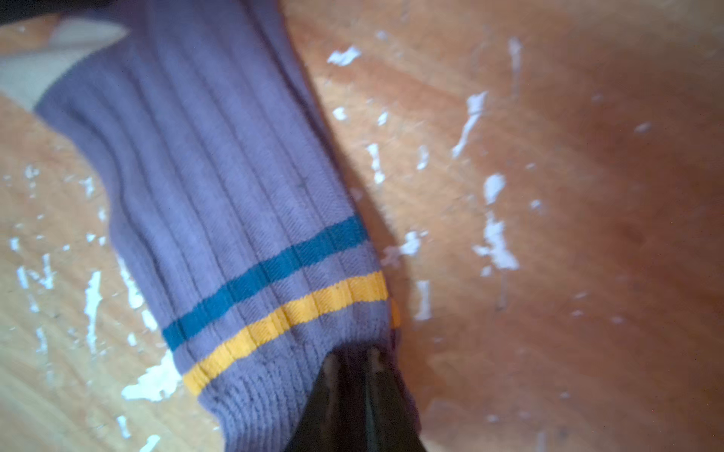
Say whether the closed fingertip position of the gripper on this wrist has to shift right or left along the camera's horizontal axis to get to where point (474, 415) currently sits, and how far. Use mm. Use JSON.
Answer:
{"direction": "right", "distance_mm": 47}

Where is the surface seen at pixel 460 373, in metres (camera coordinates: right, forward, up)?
(0.040, 0.096, -0.055)

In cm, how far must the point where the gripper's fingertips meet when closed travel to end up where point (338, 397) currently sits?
2.3

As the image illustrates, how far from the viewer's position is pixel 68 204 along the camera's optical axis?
120mm

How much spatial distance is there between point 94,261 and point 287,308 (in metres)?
0.100

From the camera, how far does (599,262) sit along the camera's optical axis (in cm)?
8.7

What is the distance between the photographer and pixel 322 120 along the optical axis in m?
0.099

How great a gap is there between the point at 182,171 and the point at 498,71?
12.3 cm

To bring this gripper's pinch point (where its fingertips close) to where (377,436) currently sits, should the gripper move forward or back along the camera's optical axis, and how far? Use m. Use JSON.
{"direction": "back", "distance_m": 0.034}

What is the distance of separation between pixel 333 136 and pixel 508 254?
7.7cm

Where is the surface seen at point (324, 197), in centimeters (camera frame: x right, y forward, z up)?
(-1.1, 9.5, 0.7)

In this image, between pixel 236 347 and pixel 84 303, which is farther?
pixel 84 303

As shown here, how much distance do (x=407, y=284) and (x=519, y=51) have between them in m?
0.087

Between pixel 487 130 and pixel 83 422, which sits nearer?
pixel 487 130

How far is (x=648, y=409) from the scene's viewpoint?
87 mm

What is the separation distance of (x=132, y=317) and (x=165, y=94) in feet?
0.312

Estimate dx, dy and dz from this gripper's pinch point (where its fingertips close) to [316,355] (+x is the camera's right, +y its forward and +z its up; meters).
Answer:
(-0.013, 0.002, 0.002)

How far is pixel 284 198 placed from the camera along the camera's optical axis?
9.5 centimetres

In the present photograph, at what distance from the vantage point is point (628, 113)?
3.31 inches

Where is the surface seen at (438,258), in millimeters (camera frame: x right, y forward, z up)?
(32, 95, -14)

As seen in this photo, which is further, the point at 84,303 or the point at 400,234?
the point at 84,303

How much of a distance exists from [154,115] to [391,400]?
127mm

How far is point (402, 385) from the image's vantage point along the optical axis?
96 mm

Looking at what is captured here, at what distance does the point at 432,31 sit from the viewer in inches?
3.63

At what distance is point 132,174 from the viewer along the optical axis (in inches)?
4.09
